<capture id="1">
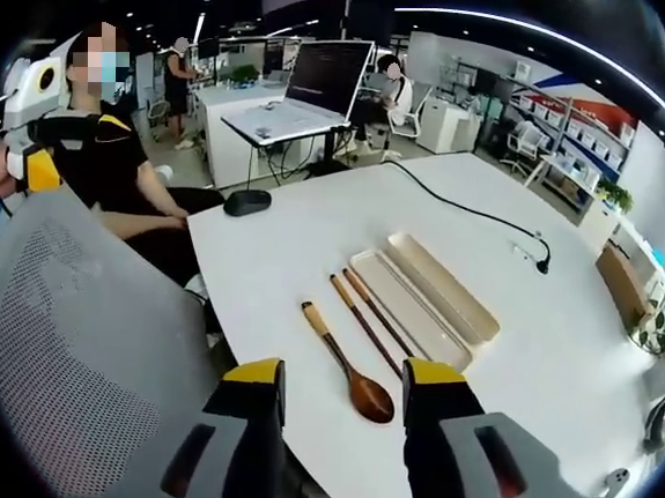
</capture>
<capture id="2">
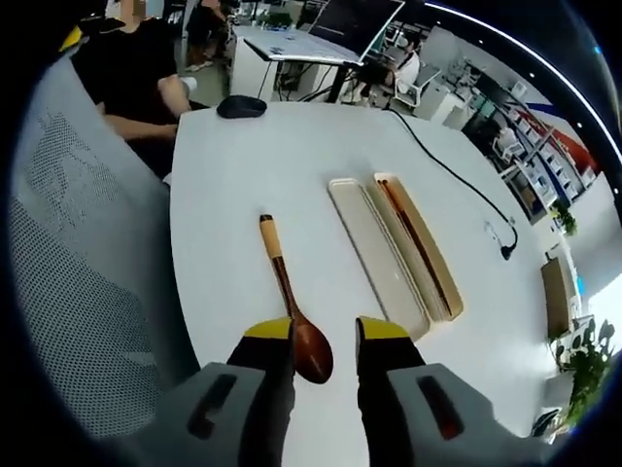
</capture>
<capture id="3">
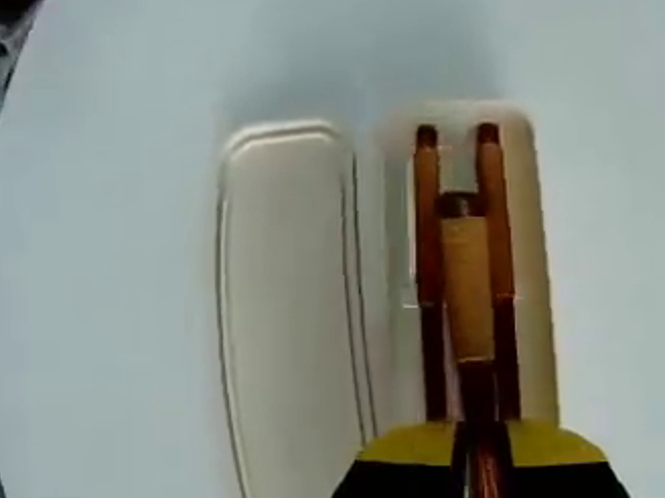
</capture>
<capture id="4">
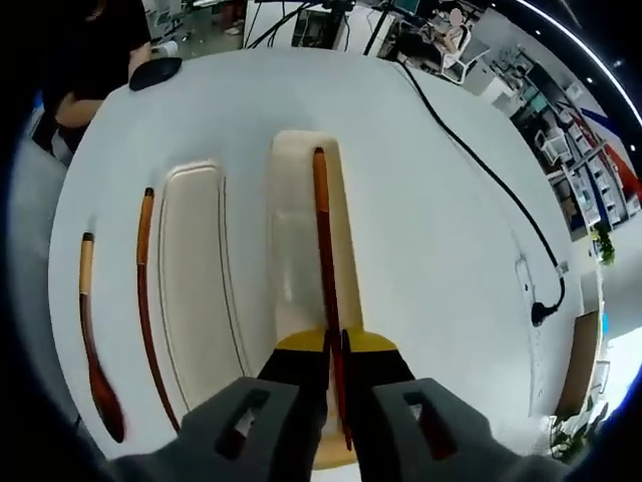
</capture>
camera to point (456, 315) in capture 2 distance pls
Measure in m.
around 0.212 m
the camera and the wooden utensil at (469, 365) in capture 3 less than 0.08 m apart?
no
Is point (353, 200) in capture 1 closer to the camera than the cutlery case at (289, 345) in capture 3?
no
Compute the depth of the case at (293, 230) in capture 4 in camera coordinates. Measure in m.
around 0.144 m
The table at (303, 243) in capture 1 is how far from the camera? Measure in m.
around 0.421 m
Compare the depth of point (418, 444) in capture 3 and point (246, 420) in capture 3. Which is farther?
point (246, 420) in capture 3
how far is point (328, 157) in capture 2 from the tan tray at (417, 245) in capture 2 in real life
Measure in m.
around 0.203 m
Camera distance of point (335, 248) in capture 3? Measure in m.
around 0.152 m
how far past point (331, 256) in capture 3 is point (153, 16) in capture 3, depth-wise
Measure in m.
around 0.053 m
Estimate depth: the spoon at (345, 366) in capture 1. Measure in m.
around 0.263 m
